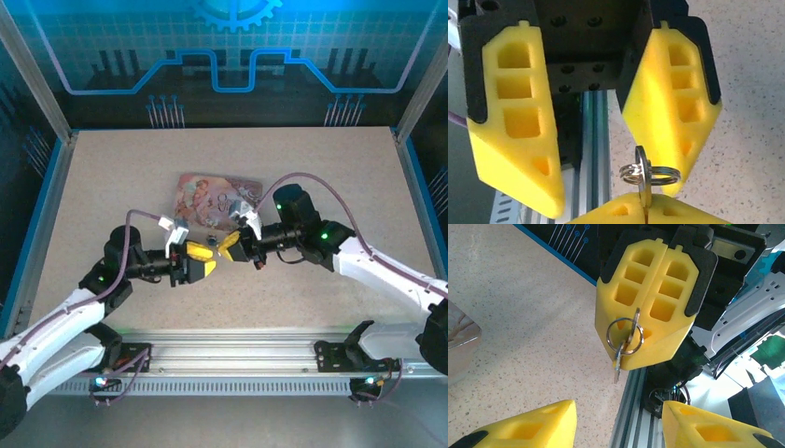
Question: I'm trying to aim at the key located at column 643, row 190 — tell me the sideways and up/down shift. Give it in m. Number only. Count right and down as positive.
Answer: [-0.001, -0.013]

